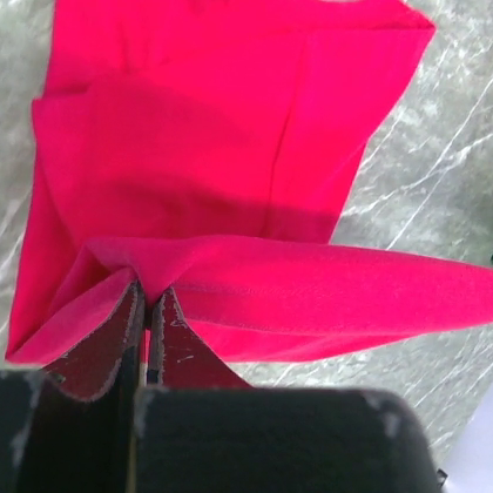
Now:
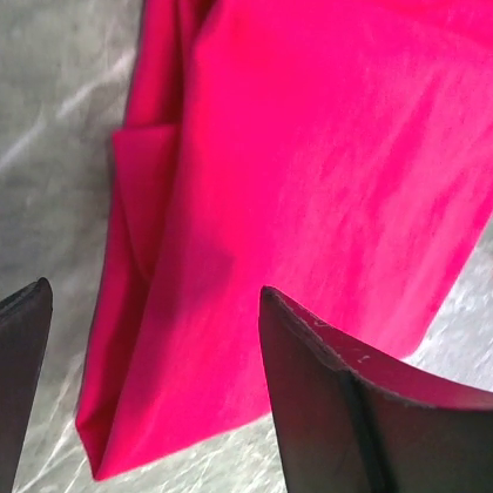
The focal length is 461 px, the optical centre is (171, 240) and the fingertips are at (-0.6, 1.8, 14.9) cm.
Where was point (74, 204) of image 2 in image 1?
[19, 71]
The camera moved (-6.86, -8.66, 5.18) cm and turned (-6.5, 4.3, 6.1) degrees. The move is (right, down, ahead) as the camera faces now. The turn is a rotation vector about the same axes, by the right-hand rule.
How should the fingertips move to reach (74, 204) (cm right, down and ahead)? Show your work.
Same point in image 1: (19, 71)
Lens distortion: small
With the camera's turn undone = (19, 71) rotated by (6.5, -4.3, -6.1) degrees = (-51, 23)
Disparity in y = 23 - 204 = -181 px
Pixels from centre = 23 - 240 = -217 px
Depth = (focal length * move down - pixels from centre * move ahead) / disparity = (461 * (-8.66) - (-217) * 5.18) / (-181) = (-3992.26 - (-1124.06)) / (-181) = -2868.2 / (-181) = 15.8 cm
Right of the camera = (x - centre x) * depth / focal length = (74 - 171) * 15.8 / 461 = -3.3 cm
Down from the camera = (y - centre y) * depth / focal length = (204 - 240) * 15.8 / 461 = -1.2 cm
From the fingertips = (right, down, depth) - fingertips = (-3.3, -1.2, 15.8) - (-0.6, 1.8, 14.9) = (-2.7, -3.0, 0.9) cm
Between the fingers? no
